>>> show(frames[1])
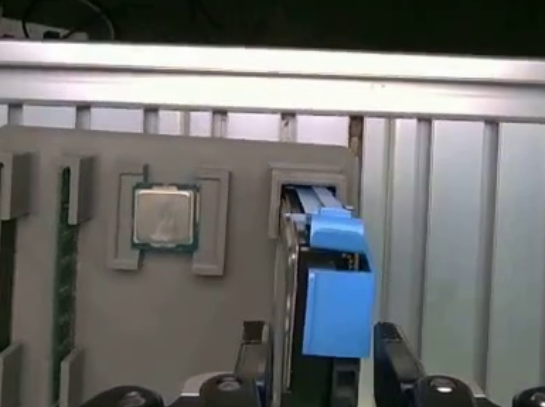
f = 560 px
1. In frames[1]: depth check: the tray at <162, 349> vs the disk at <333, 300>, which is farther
I'd go with the tray.
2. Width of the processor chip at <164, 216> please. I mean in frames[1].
About 36 millimetres, judging by the image.
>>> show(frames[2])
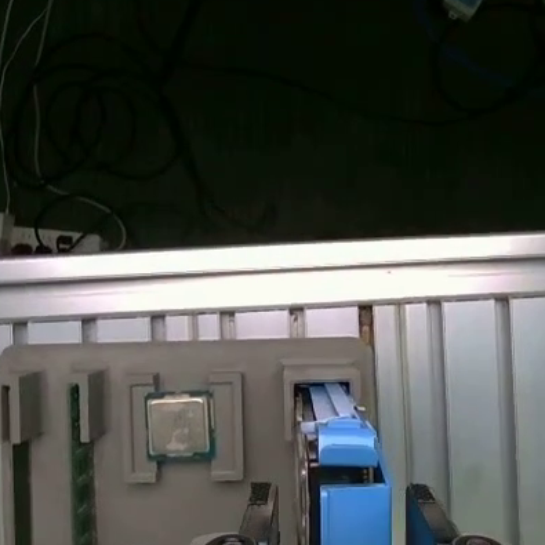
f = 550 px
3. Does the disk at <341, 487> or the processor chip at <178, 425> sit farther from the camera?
The farther one is the processor chip.
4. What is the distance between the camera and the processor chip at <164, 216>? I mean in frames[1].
The depth is 307 millimetres.
